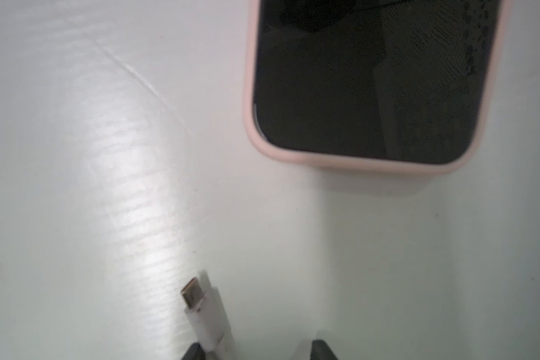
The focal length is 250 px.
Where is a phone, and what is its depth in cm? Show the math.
Position in the image: (371, 67)
Opposite edges: (245, 76), (492, 82)
Size in pixels = √((492 − 245)² + (82 − 76)²) = 247 px
Physical size ≈ 8.1 cm
Distance = focal length × physical size ÷ size in pixels = 250 × 8.1 ÷ 247 = 8.2 cm
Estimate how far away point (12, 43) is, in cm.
8.0
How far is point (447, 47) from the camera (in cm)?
8.1
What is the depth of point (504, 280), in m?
0.101
